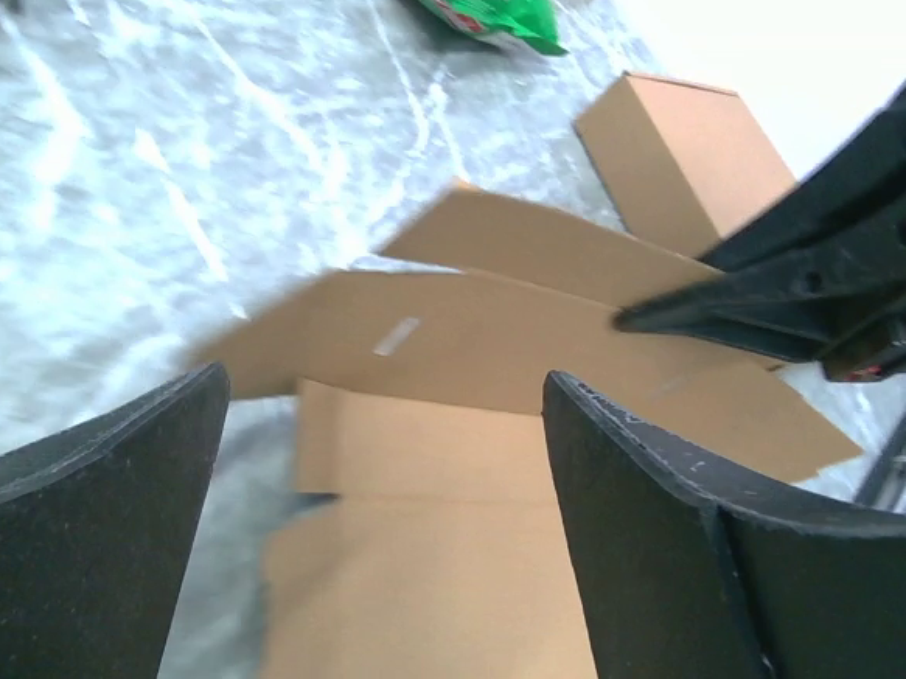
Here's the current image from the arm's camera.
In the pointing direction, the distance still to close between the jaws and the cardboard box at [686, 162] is 308 mm.
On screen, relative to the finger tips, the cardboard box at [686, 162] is higher.
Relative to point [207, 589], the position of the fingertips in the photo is higher.
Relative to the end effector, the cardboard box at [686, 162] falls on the right.
